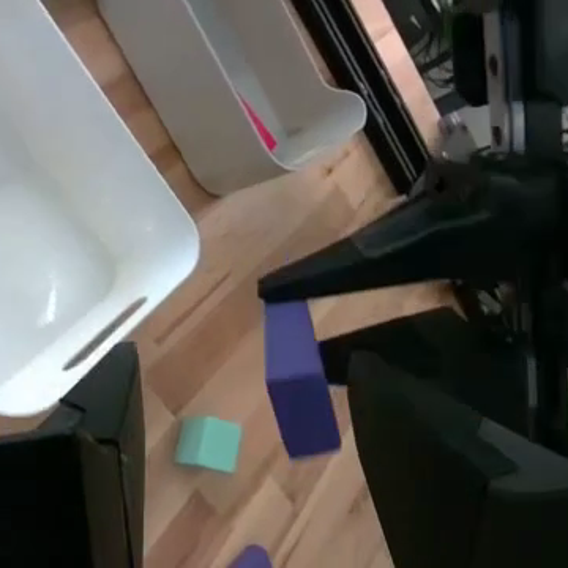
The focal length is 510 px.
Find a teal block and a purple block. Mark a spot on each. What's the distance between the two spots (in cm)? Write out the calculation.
Teal block: pixel (209, 447), depth ~ 32.2 cm
Purple block: pixel (295, 377), depth ~ 16.8 cm
Difference across the image ~ 8.0 cm
Depth difference = 32.2 - 16.8 = 15.4 cm
Distance = sqrt(difference across the image**2 + depth difference**2) = sqrt(8.0**2 + 15.4**2) = 17.4 cm
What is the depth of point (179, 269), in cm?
28.1
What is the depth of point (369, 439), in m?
0.091
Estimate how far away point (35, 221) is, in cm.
30.6
